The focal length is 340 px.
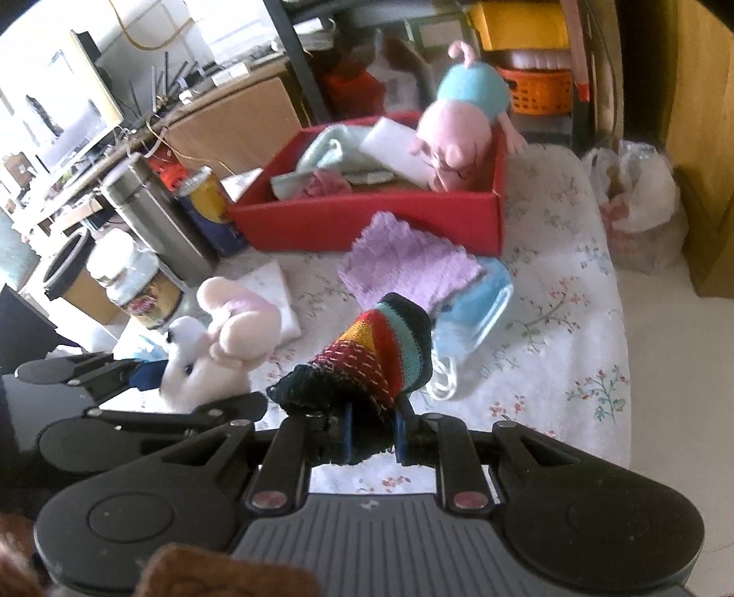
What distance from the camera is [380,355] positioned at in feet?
0.40

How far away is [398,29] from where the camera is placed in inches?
23.06

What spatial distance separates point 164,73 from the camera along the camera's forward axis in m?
0.73

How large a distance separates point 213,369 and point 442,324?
16.3cm

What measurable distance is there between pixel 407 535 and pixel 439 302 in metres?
0.21

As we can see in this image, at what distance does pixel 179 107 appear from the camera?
688 mm

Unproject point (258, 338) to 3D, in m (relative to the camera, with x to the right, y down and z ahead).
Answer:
(-0.058, 0.010, 0.172)

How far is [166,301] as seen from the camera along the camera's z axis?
0.35 metres

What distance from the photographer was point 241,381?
0.580ft

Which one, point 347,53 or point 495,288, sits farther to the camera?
point 347,53

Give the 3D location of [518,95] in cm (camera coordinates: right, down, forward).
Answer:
(33.7, -50.7, 60.0)

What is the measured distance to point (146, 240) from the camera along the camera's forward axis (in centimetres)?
33.2

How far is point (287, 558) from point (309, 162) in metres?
0.41

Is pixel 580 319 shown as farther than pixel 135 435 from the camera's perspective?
Yes

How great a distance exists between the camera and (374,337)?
12.5 centimetres

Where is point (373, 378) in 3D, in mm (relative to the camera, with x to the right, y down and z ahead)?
(1, 20, 115)

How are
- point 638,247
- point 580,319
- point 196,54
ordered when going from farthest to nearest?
point 196,54, point 638,247, point 580,319

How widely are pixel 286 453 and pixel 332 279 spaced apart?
276 mm

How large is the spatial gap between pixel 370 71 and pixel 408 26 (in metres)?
0.14

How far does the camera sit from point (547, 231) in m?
0.29

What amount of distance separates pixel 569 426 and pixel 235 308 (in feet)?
0.76

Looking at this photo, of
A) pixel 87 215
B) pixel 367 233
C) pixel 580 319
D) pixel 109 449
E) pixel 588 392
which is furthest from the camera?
pixel 87 215

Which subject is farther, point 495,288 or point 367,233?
point 367,233
